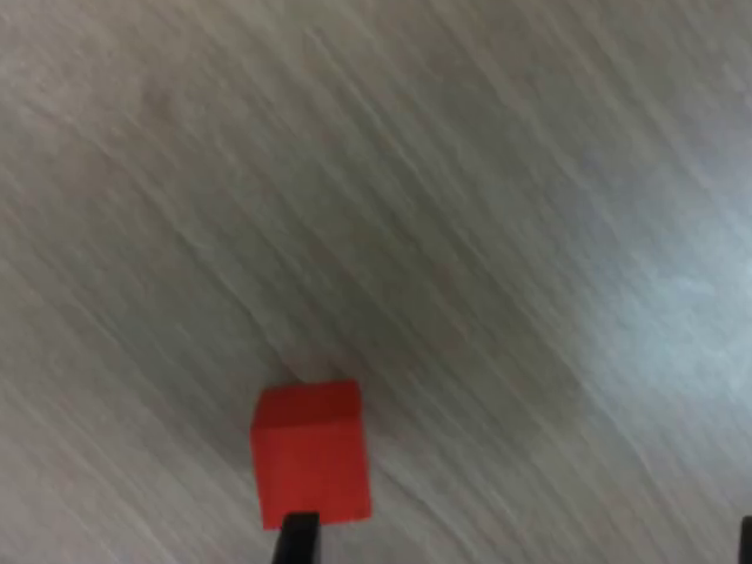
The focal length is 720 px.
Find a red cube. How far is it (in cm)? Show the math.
Position in the image: (307, 429)
Endpoints: (254, 459), (364, 449)
Span in pixels = sqrt((364 - 254)^2 + (459 - 449)^2) = 110 px
Actual span ≈ 2.5 cm
Distance = focal length * actual span / span in pixels = 720 * 2.5 / 110 = 16.4 cm
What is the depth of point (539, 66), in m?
0.17
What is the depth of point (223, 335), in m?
0.18
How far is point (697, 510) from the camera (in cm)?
19.8
